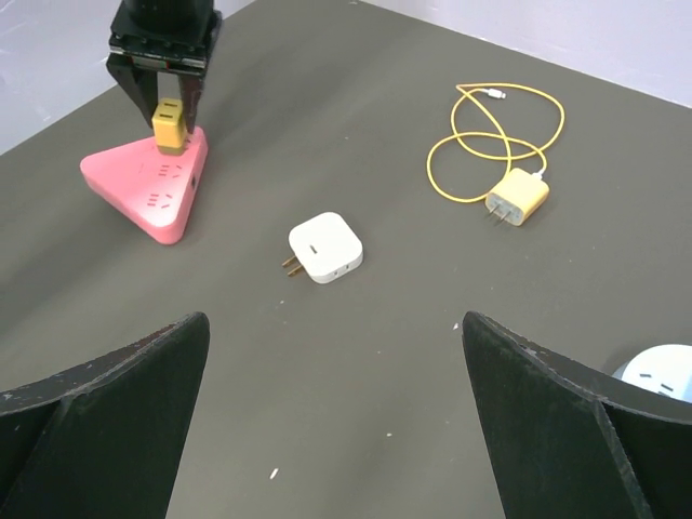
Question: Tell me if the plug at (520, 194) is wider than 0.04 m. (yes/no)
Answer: Yes.

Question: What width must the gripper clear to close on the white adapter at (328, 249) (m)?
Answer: 0.061 m.

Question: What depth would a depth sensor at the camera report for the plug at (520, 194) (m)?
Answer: 0.403 m.

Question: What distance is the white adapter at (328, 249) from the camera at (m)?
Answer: 0.400 m.

